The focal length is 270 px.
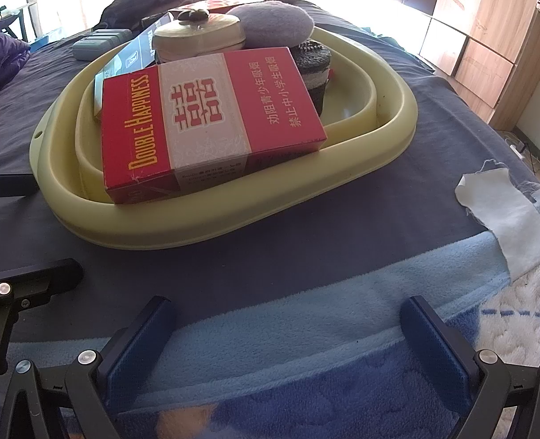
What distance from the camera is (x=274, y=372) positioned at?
106 millimetres

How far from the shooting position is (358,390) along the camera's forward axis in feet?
0.328

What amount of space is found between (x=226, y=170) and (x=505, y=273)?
0.180 meters

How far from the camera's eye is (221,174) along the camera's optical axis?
11.2 cm

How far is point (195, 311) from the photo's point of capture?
0.125m

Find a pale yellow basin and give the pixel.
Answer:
[329,180]

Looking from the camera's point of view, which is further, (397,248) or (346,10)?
(346,10)

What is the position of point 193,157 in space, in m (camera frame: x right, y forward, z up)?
(-0.030, 0.101, 0.024)

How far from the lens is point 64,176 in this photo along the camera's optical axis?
5.37 inches

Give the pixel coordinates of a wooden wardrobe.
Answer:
(489, 16)

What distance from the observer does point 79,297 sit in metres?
0.123

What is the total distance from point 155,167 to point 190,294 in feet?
0.217

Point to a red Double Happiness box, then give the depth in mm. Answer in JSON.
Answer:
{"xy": [214, 118], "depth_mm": 107}

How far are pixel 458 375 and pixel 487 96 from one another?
65.97 inches

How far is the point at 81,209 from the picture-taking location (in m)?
0.104

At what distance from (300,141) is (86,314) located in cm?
14.1

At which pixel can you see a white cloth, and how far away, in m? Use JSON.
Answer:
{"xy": [511, 220], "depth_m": 0.146}

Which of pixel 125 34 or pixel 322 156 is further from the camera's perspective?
pixel 125 34

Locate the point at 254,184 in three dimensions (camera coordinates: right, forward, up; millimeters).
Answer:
(-6, 112, 14)

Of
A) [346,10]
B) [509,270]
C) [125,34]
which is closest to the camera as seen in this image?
[509,270]

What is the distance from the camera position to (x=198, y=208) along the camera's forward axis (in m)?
0.105
